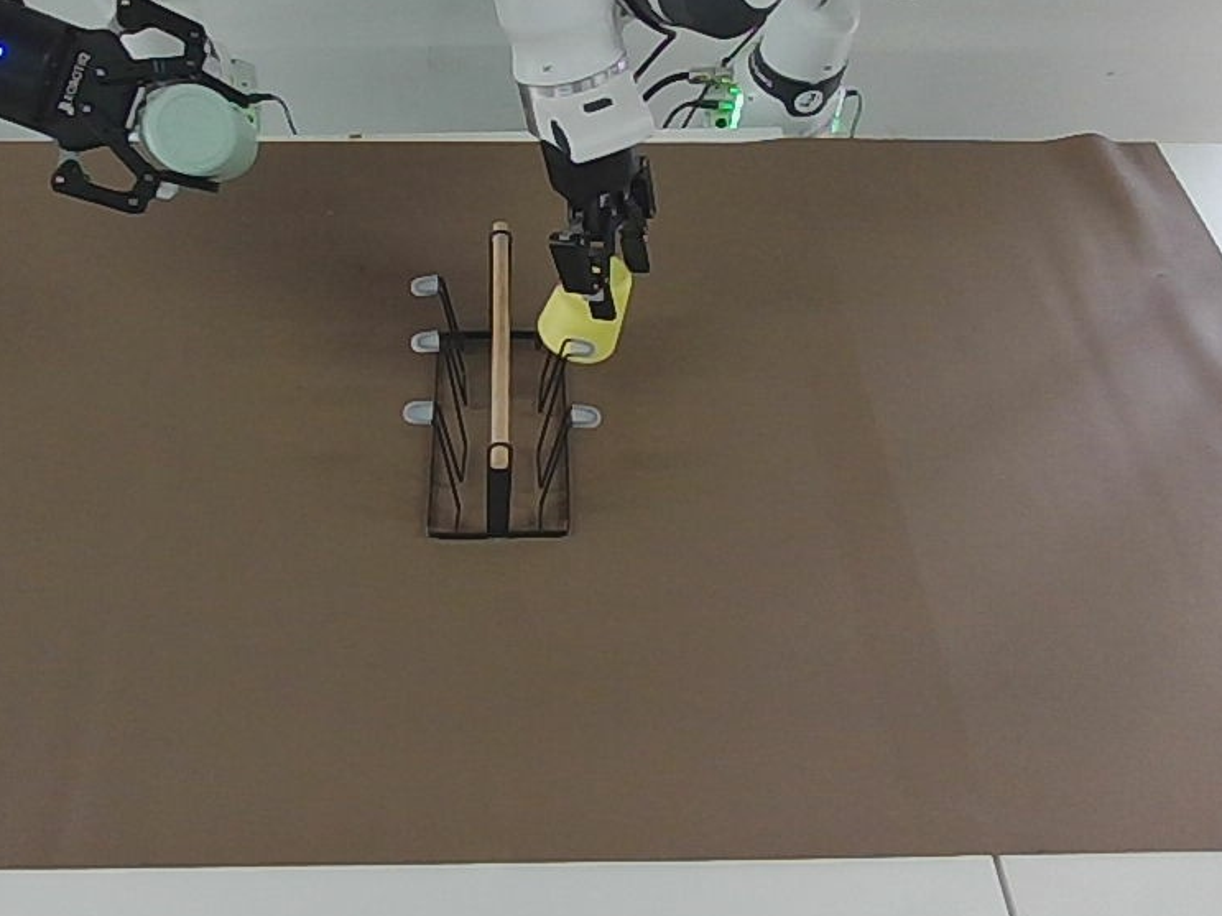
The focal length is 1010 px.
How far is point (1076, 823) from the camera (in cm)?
80.6
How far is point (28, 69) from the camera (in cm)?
62.8
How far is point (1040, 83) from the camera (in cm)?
204.0
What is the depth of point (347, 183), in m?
1.205
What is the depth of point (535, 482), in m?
0.963
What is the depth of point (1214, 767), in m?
0.835
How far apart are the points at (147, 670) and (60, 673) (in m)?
0.073
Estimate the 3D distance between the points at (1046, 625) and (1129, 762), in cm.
11.9
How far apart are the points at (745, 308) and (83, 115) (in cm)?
71.4
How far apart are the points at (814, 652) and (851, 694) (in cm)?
4.4
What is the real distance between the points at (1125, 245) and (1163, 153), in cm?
18.3
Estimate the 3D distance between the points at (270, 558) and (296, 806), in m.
0.215
